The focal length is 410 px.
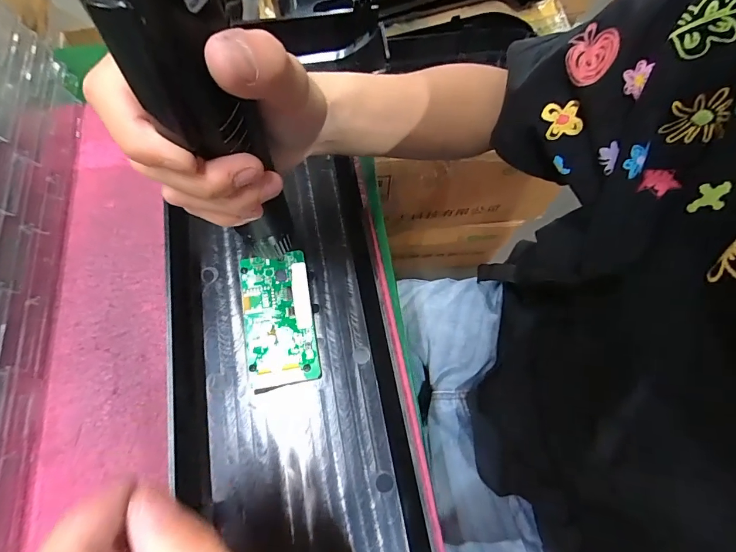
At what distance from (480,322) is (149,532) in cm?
41.1

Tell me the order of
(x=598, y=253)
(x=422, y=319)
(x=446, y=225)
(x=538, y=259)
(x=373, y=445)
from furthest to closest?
(x=446, y=225) → (x=422, y=319) → (x=538, y=259) → (x=598, y=253) → (x=373, y=445)

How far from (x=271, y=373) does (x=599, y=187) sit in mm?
285

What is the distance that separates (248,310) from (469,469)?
31.1 cm

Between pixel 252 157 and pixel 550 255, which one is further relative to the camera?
pixel 550 255

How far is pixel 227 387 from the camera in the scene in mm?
277

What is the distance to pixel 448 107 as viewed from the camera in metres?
0.298

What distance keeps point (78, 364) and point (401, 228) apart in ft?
2.270

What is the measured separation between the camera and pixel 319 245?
1.026ft

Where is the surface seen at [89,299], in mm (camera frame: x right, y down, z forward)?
(-207, 17, 299)

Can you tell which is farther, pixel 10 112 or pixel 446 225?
pixel 446 225

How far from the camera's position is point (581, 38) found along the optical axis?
26.7 cm

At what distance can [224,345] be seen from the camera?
11.32 inches

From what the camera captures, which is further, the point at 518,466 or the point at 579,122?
the point at 518,466

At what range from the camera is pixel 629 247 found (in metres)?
0.318

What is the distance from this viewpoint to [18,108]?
27.4 centimetres

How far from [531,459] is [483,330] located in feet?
0.466

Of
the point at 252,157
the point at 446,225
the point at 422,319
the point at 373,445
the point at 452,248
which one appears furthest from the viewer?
the point at 452,248

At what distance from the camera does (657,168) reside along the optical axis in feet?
0.923

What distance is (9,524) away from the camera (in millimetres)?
242

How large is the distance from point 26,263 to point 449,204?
67.8 centimetres

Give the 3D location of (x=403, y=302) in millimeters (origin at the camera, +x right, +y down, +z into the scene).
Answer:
(46, 35, 527)

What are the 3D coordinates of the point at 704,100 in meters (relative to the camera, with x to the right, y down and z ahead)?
(0.196, -0.102, 0.238)
